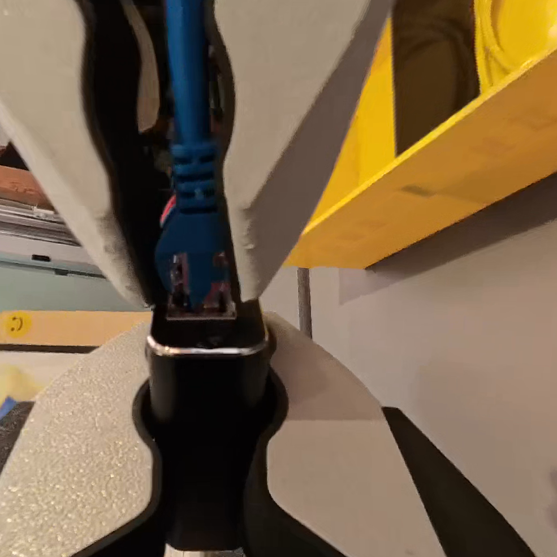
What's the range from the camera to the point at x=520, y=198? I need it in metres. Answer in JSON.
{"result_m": 0.321}
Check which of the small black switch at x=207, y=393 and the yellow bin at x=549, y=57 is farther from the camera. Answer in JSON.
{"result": "yellow bin"}
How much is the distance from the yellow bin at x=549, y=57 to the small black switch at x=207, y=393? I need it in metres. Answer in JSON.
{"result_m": 0.195}
